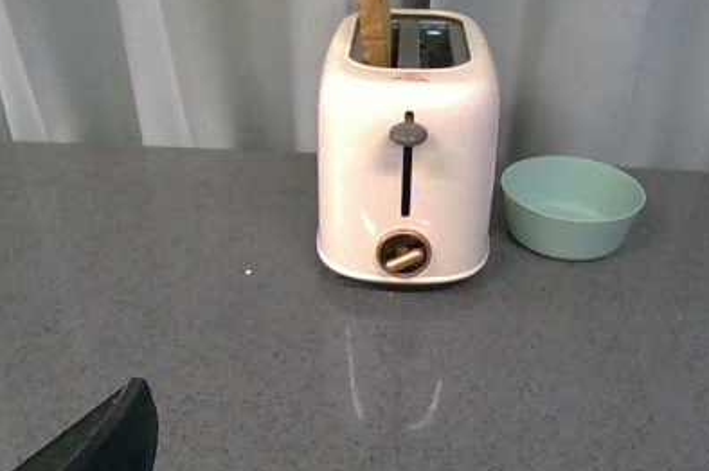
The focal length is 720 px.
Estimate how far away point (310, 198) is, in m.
0.685
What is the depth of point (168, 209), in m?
0.663
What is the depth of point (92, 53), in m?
0.745
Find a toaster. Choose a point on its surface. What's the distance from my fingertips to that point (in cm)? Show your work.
Where the fingertips would meet: pixel (435, 409), depth ≈ 10.2 cm
Toaster: pixel (405, 132), depth ≈ 44.8 cm
Ahead = object depth − fingertip depth = 44.8 − 10.2 = 34.6 cm
Right of the fingertips ≈ 1.2 cm
Down from the fingertips ≈ -10.0 cm
Straight-line distance = √(ahead² + right² + down²) = √(34.6² + 1.2² + (-10.0)²) = 36.0 cm
